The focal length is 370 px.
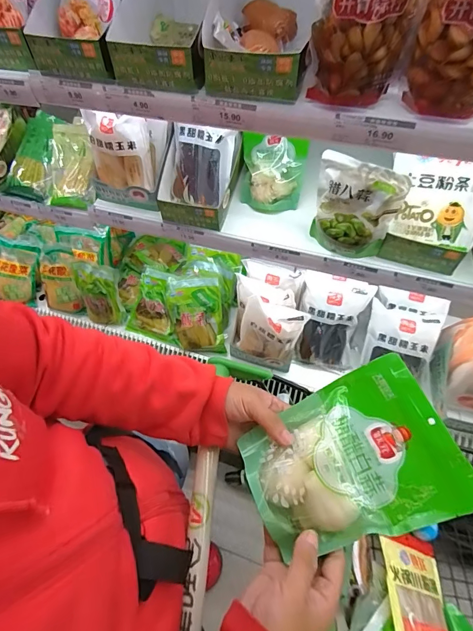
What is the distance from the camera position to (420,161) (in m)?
0.641

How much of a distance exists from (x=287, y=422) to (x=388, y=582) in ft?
1.787

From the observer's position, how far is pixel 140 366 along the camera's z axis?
43.4 centimetres

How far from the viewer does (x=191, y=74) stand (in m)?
0.478

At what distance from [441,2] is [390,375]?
40.6 centimetres

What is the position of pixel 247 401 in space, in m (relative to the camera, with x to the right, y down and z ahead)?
(0.009, 0.091, 0.438)

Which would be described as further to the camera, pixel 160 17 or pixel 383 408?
pixel 160 17

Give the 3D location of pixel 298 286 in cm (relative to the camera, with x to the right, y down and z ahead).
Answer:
(14.4, -7.9, 92.4)

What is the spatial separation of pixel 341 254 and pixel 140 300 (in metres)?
0.578

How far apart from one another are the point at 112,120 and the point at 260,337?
604mm

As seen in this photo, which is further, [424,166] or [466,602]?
[466,602]

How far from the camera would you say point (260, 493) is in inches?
16.48

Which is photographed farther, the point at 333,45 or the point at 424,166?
the point at 424,166

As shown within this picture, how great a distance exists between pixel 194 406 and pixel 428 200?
1.779 ft

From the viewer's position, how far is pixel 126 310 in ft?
3.516

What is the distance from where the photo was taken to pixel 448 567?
0.910 meters

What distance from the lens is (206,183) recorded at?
2.480ft

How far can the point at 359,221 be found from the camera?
67.5cm

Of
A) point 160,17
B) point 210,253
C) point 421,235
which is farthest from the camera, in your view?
point 210,253

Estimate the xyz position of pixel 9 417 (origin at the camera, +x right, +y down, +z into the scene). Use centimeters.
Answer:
(-16.2, 7.0, 26.3)

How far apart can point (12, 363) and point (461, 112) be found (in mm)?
578

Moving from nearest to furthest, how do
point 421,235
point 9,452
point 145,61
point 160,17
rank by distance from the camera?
1. point 9,452
2. point 145,61
3. point 160,17
4. point 421,235

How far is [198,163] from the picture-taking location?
73.7 centimetres
